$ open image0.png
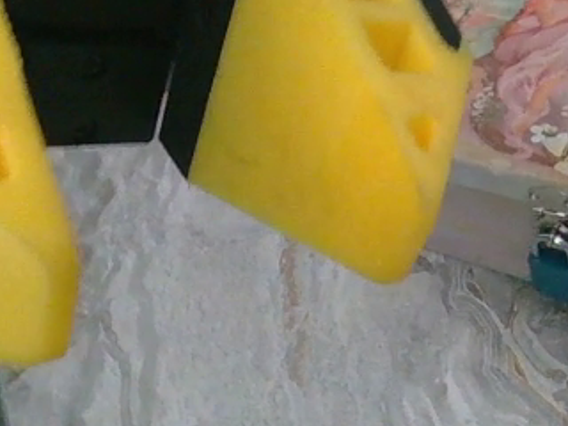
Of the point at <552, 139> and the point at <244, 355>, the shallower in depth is the point at <552, 139>.
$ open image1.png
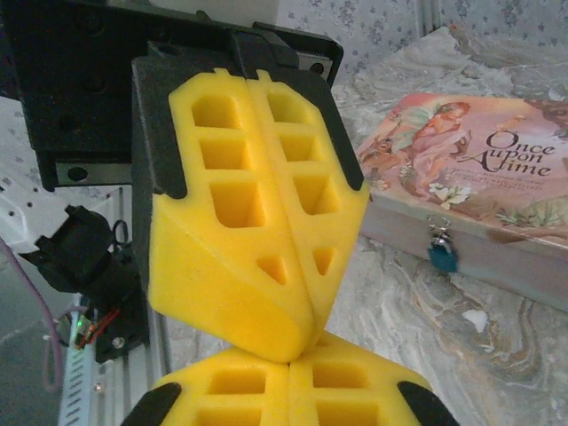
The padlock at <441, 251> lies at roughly 323 millimeters from the camera.
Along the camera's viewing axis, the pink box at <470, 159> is 326 millimeters out.
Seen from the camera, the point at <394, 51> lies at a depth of 766 millimeters.
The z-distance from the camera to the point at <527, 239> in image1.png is 253 millimeters.
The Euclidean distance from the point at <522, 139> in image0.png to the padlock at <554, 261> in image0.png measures 59 millimeters.
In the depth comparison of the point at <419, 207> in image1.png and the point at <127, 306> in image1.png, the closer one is the point at <419, 207> in image1.png.
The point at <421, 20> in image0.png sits 97 millimeters from the camera.
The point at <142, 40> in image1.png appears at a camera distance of 96 millimeters.
